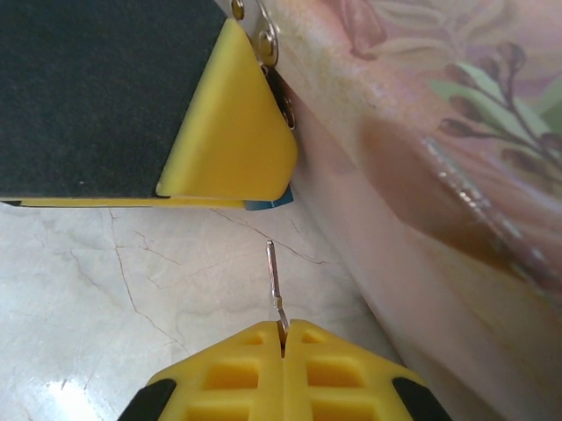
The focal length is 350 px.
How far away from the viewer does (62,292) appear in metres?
0.142

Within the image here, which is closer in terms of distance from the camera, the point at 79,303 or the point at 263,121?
the point at 263,121

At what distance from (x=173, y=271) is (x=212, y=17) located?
0.102 metres

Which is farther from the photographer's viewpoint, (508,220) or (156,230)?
(156,230)

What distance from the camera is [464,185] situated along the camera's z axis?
4.5 cm

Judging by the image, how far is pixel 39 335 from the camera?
0.443 feet

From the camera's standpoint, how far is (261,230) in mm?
143

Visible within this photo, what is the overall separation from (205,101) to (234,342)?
0.053m

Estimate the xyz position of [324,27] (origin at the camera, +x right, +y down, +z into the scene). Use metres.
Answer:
(0.008, -0.033, 0.061)

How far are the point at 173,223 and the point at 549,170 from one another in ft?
0.437

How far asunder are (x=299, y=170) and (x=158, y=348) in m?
0.084

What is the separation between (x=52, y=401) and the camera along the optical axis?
4.87 inches

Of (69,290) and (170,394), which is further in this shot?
(69,290)

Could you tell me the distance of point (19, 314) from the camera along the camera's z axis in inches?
5.51

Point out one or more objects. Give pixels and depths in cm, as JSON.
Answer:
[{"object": "thin silvery metal key", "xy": [275, 281], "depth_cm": 13.1}]

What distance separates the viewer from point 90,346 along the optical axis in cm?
13.0

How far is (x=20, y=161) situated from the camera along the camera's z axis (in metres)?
0.050

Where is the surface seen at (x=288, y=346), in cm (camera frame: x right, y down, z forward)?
(0.3, 3.0, 7.6)
